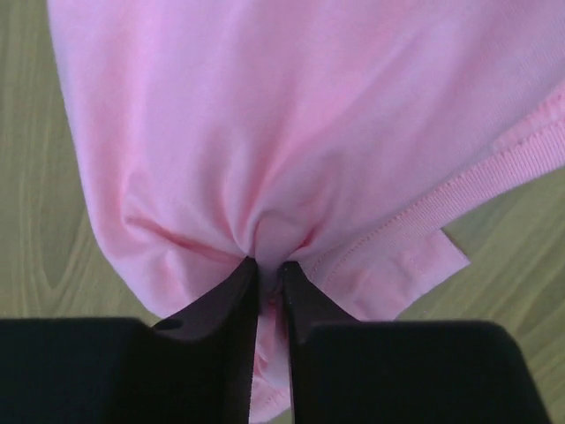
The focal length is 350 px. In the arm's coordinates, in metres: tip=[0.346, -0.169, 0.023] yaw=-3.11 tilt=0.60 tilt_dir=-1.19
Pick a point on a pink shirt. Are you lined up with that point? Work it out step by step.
Pink shirt: at (314, 132)
Spot straight below the gripper: (271, 254)
Error right in the picture: about 0.019 m
Error up in the picture: about 0.052 m
Picture right, in the arm's axes = (cos(yaw), sin(yaw)) = (cos(-3.11), sin(-3.11)) = (-1.000, -0.032)
Picture up, in the arm's axes = (-sin(yaw), cos(yaw)) = (0.032, -1.000)
Move = error right * picture right + error up * picture up = 0.019 * (-1.000, -0.032) + 0.052 * (0.032, -1.000) = (-0.017, -0.053) m
Goal = tip + move = (0.346, -0.169) + (-0.017, -0.053) = (0.329, -0.222) m
Distance to move = sqrt((-0.017)^2 + (-0.053)^2) = 0.056 m
Lined up (within 0.02 m)? 0.056 >= 0.02, so no
